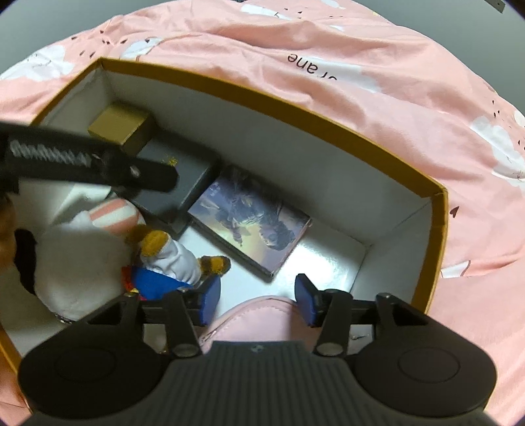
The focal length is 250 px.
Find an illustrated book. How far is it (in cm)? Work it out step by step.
Pixel: (253, 223)
Edges: (207, 188), (292, 250)
Span in the image = √((292 - 207)² + (250 - 188)²) = 105 px
True span ≈ 8.6 cm
Depth = focal length · true span / span in the image = 250 · 8.6 / 105 = 20.5 cm
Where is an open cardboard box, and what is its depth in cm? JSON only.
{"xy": [295, 108], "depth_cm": 12.0}
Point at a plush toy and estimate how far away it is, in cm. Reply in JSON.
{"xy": [164, 259], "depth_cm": 15.1}
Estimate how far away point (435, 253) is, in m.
0.095
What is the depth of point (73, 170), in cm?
7.1
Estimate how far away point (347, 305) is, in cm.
8.4
